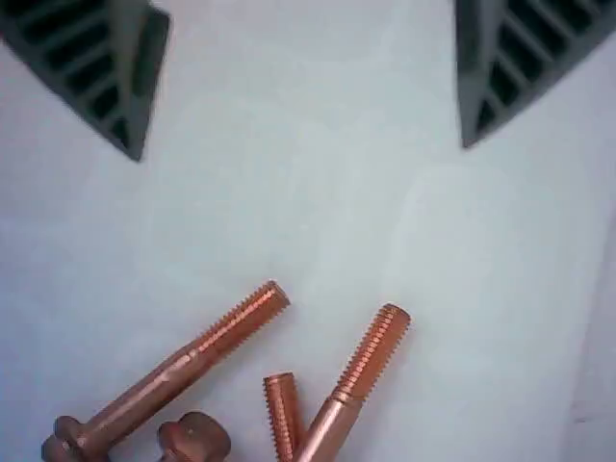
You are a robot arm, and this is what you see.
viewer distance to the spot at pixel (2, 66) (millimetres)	218
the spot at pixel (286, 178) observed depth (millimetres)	212
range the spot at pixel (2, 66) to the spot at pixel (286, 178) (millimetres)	155
